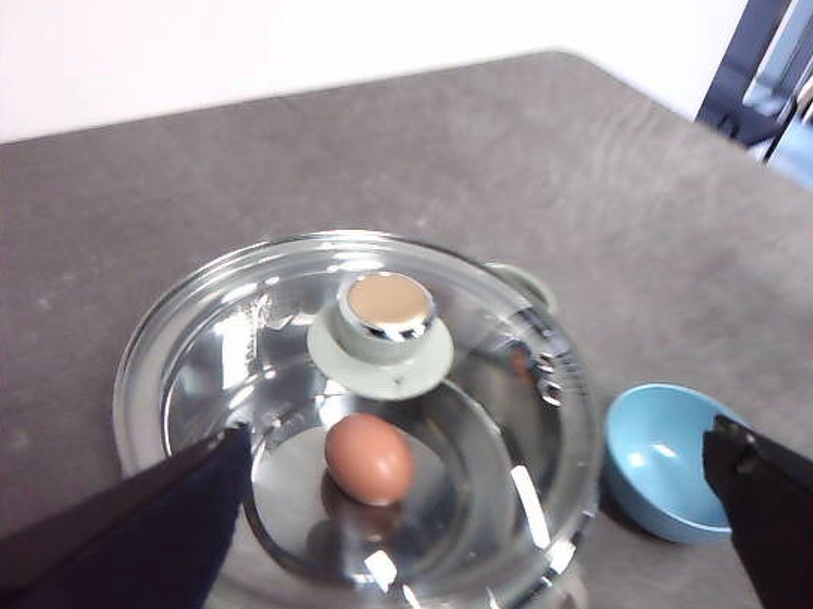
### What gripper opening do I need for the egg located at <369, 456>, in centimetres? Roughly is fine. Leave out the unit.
6

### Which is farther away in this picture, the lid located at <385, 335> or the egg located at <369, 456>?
egg

